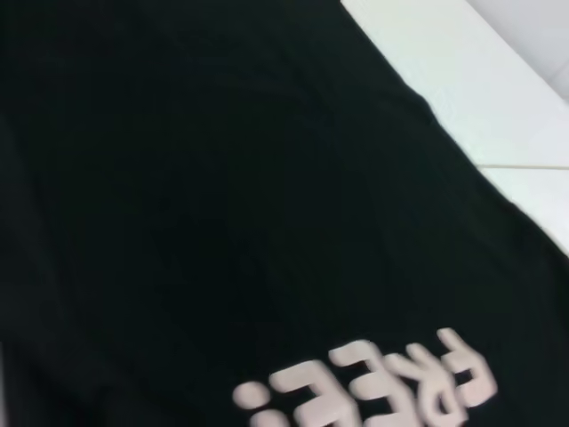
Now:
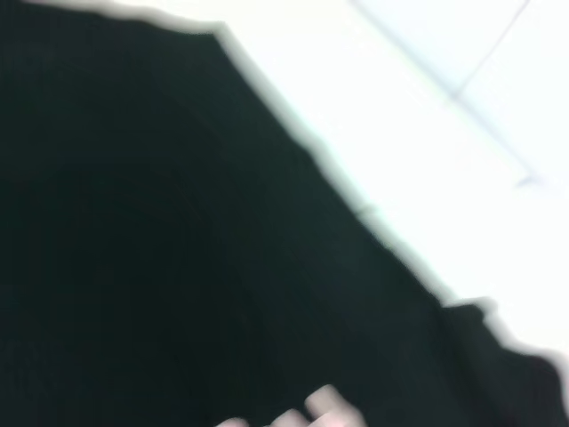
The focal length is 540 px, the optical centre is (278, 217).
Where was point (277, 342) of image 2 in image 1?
[385, 279]
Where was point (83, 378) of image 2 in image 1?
[208, 281]
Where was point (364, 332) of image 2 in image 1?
[469, 284]
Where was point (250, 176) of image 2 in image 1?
[360, 115]
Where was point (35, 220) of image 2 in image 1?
[164, 129]
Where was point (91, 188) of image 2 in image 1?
[213, 106]
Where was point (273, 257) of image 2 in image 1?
[381, 198]
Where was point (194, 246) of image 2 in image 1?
[307, 176]
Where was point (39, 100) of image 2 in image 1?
[166, 16]
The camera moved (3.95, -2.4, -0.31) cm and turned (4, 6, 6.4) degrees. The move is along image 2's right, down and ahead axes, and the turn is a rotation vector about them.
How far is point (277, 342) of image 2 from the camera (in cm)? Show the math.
Match in image 1: (385, 279)
Lens distortion: small
Corrected for the turn = (385, 279) rotated by (-4, -6, -6.4) degrees = (336, 307)
Parallax in x = 336 - 277 = 59 px
Pixels from centre = 336 - 278 = 58 px
Depth = (focal length · move right - pixels from centre · move ahead) / parallax = (540 · 3.95 - 58 · (-0.31)) / 59 = (2133 - (-17.98)) / 59 = 2150.98 / 59 = 36.5 cm
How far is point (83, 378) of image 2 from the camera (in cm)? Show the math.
Match in image 1: (208, 281)
Lens distortion: small
Corrected for the turn = (208, 281) rotated by (-4, -6, -6.4) degrees = (158, 332)
Parallax in x = 158 - 83 = 75 px
Pixels from centre = 158 - 278 = -120 px
Depth = (focal length · move right - pixels from centre · move ahead) / parallax = (540 · 3.95 - (-120) · (-0.31)) / 75 = (2133 - 37.2) / 75 = 2095.8 / 75 = 27.9 cm
